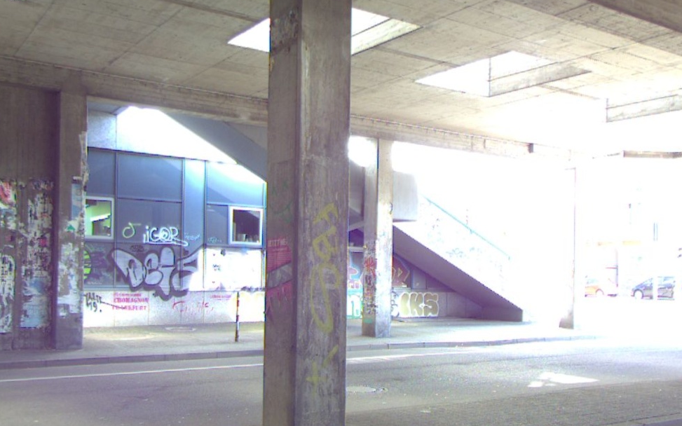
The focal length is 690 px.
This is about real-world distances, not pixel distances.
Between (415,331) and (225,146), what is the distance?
240 inches

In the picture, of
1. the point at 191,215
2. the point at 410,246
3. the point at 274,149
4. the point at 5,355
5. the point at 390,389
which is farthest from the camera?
the point at 410,246

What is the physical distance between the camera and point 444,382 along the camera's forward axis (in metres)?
8.83

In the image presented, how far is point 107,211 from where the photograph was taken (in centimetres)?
1602

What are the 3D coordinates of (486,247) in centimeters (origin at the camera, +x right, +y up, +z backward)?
(424, -100, -2066)

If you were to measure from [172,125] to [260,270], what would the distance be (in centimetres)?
1236

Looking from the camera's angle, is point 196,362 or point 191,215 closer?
point 196,362

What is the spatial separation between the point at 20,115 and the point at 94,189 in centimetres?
421

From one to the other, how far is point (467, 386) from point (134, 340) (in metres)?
6.93

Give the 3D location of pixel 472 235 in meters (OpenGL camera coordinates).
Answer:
(3.78, -0.65, -20.29)

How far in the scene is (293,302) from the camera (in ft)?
16.9

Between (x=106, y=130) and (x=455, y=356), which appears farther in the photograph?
(x=106, y=130)

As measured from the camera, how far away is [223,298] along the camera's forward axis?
17.7 meters

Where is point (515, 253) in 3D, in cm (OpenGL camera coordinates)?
(595, -138, -2414)

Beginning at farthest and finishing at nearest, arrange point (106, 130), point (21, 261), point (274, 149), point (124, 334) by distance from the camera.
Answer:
point (106, 130)
point (124, 334)
point (21, 261)
point (274, 149)

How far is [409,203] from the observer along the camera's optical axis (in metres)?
17.5

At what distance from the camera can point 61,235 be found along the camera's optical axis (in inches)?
470

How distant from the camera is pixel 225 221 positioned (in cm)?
1780

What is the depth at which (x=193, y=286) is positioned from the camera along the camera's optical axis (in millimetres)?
17227

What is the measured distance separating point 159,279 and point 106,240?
157 cm

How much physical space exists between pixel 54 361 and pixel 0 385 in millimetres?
2314

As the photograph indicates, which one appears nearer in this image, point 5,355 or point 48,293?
point 5,355

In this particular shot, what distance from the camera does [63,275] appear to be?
39.2 ft
